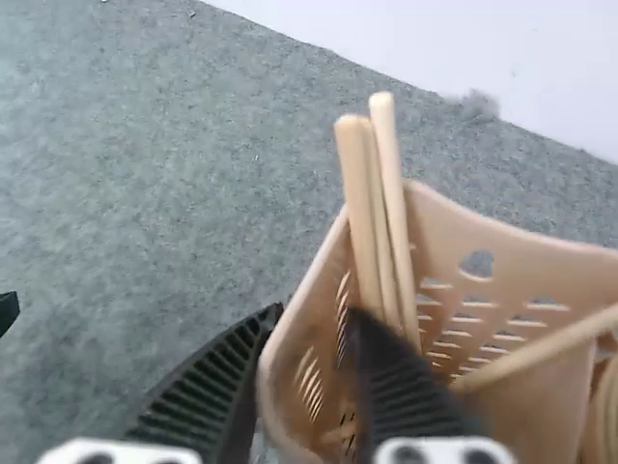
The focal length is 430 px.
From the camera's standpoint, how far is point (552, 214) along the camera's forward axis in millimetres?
295

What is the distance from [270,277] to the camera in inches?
10.68

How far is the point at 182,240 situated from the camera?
0.28 m

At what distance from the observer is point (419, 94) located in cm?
34.4

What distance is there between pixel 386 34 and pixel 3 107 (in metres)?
0.31

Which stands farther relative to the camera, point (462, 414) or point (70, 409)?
point (70, 409)

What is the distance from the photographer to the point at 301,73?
35.2cm

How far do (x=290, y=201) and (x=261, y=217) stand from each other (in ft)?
0.07

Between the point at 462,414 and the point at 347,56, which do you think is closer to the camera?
the point at 462,414

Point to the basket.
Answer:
(483,280)

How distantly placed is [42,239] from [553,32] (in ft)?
1.24

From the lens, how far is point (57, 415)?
0.766 feet

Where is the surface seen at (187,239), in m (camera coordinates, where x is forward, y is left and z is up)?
(0.284, 0.085, -0.004)

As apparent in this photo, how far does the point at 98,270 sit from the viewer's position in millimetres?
273

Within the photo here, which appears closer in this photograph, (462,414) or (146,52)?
(462,414)

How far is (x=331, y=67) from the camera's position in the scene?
355mm

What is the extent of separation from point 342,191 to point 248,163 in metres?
0.07

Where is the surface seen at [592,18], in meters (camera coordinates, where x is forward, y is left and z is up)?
(0.292, -0.185, 0.144)
